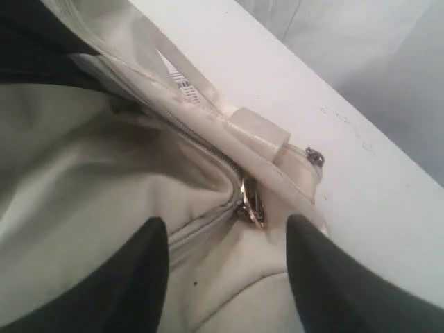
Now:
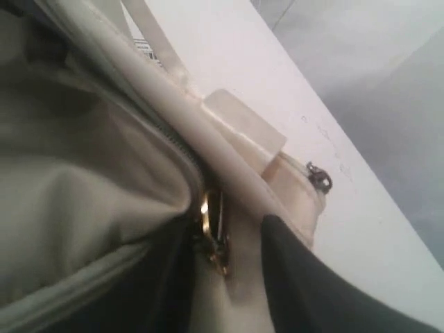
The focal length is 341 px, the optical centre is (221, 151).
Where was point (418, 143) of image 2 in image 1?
[432, 110]
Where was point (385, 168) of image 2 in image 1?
[409, 138]
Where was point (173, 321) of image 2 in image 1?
on the gripper
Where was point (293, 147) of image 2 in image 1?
[316, 136]
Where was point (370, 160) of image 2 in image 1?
[395, 133]
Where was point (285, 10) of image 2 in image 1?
[291, 19]
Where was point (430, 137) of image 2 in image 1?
[441, 102]
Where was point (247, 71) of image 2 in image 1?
[265, 81]
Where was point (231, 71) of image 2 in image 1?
[251, 85]
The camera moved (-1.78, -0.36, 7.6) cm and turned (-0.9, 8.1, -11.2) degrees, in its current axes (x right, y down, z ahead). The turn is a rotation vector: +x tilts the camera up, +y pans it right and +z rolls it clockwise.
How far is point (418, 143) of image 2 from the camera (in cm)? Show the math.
Match in image 1: (432, 110)
Lens distortion: small
Without the rotation = (432, 110) rotated by (0.9, -8.1, 11.2) degrees = (375, 142)
Disparity in x = 375 - 418 = -43 px
Pixels from centre = 375 - 221 = 154 px
Depth = (focal length × move right - pixels from centre × move ahead) / disparity = (341 × (-1.78) - 154 × 7.6) / (-43) = (-606.98 - 1170.4) / (-43) = -1777.38 / (-43) = 41.3 cm
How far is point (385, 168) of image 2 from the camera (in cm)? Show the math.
Match in image 1: (409, 138)
Lens distortion: small
Without the rotation = (409, 138) rotated by (0.9, -8.1, 11.2) degrees = (350, 164)
Disparity in x = 350 - 385 = -35 px
Pixels from centre = 350 - 221 = 129 px
Depth = (focal length × move right - pixels from centre × move ahead) / disparity = (341 × (-1.78) - 129 × 7.6) / (-35) = (-606.98 - 980.4) / (-35) = -1587.38 / (-35) = 45.4 cm
